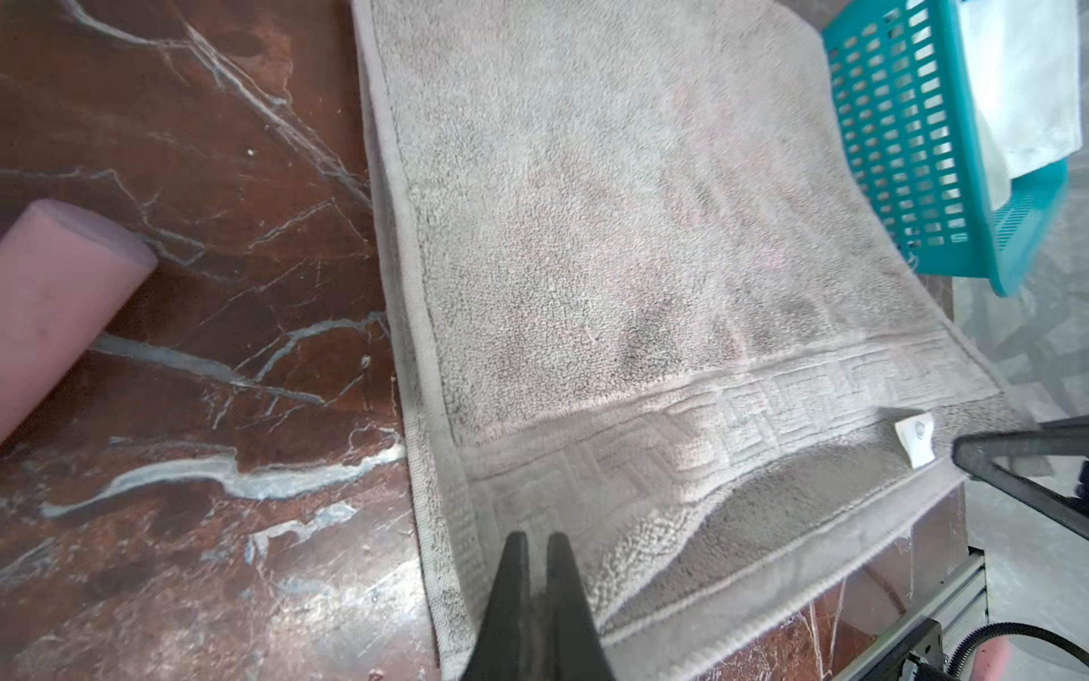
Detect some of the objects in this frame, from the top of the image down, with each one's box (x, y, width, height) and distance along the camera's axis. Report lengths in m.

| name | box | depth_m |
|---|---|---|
| teal plastic basket | [823, 0, 244, 296] | 0.284 |
| white paper | [895, 413, 40, 56] | 0.207 |

